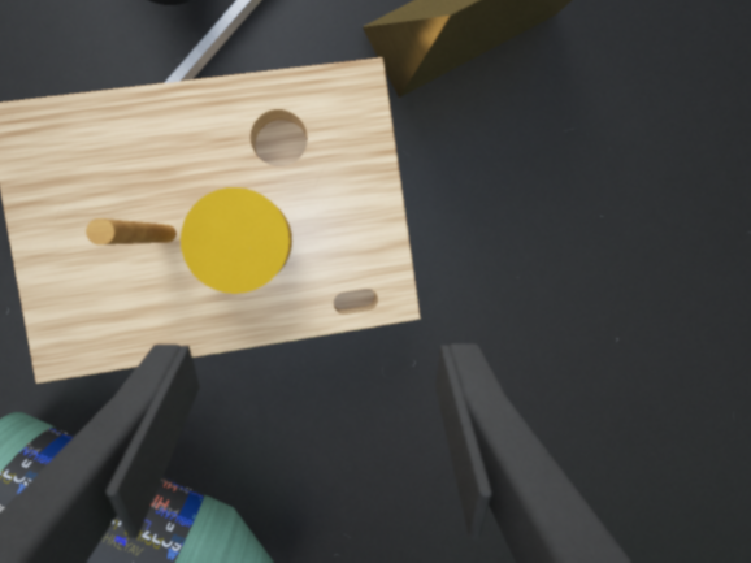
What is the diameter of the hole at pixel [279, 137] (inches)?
about 0.9 inches
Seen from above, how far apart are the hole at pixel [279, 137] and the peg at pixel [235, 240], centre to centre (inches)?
about 1.6 inches
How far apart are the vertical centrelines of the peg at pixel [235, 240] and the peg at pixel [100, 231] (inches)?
about 1.2 inches
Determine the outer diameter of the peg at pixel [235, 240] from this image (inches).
about 1.4 inches
